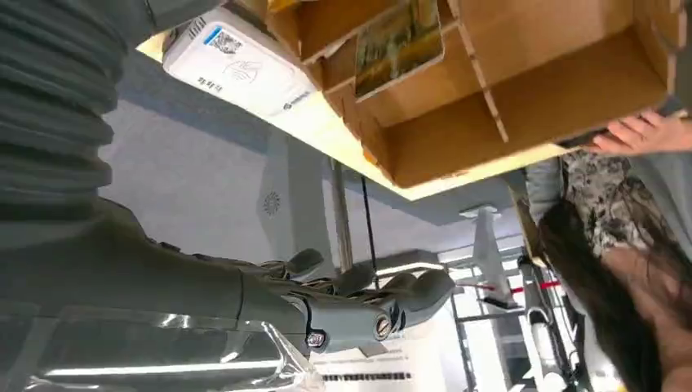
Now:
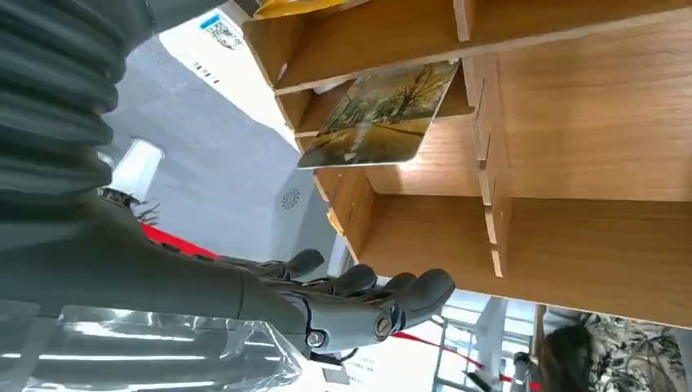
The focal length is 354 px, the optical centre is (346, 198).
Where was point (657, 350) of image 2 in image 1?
[627, 190]
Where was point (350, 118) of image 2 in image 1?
[375, 55]
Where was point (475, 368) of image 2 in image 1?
[487, 292]
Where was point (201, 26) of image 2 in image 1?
[206, 41]
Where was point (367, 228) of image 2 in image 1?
[391, 156]
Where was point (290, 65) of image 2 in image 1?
[305, 39]
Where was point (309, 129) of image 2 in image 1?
[338, 82]
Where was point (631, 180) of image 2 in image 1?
[568, 36]
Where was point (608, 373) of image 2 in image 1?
[598, 225]
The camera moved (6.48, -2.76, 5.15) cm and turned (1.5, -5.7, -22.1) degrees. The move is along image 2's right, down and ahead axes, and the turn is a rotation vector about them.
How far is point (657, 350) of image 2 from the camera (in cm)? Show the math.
Same point in image 1: (627, 190)
Lens distortion: small
Without the rotation = (627, 190) rotated by (-1.5, 5.7, 22.1) degrees = (668, 322)
Parallax in y = 322 − 350 = -28 px
Pixels from centre = 322 − 198 = 124 px
Depth = (focal length × move down − pixels from centre × move ahead) / parallax = (354 × (-2.76) − 124 × 5.15) / (-28) = (-977.04 − 638.6) / (-28) = -1615.64 / (-28) = 57.7 cm
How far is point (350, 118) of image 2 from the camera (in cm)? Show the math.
Same point in image 1: (375, 55)
Lens distortion: small
Without the rotation = (375, 55) rotated by (-1.5, 5.7, 22.1) degrees = (460, 91)
Parallax in x = 460 − 350 = 110 px
Pixels from centre = 460 − 346 = 114 px
Depth = (focal length × move right − pixels from centre × move ahead) / parallax = (354 × 6.48 − 114 × 5.15) / 110 = (2293.92 − 587.1) / 110 = 1706.82 / 110 = 15.5 cm
